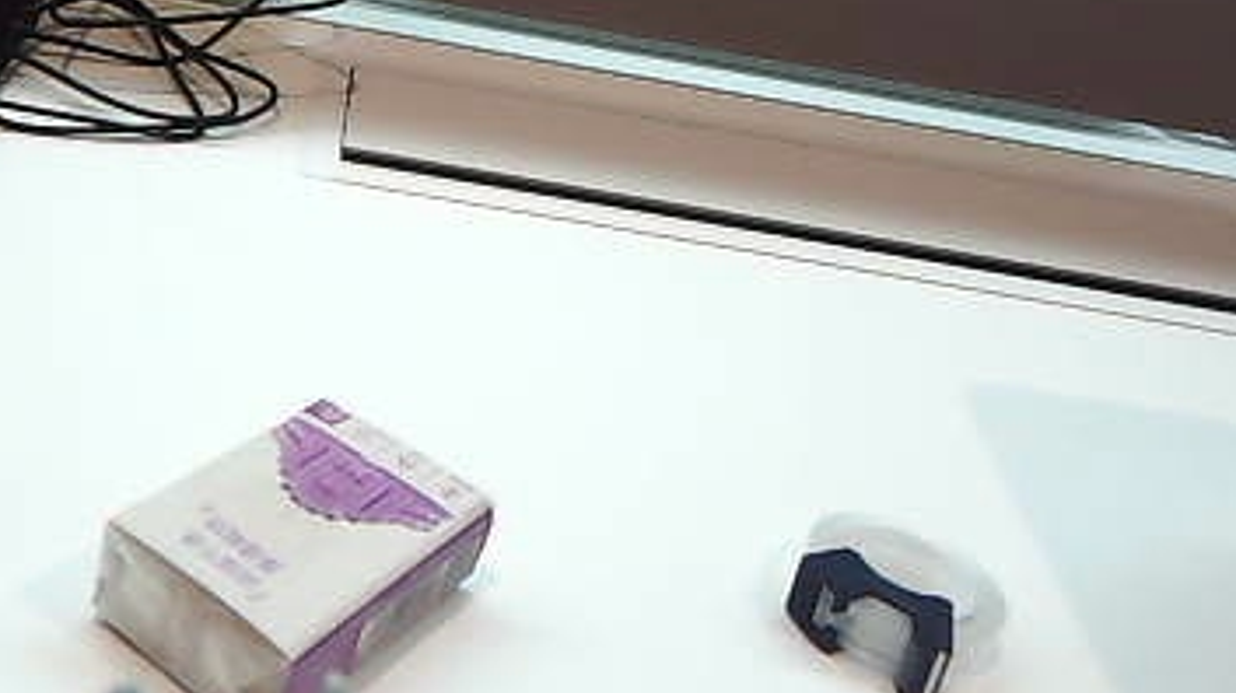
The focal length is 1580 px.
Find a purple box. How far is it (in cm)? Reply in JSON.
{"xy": [295, 561], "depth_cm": 33.9}
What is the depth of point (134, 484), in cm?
39.8
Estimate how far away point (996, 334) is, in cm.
54.8
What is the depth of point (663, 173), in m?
0.627
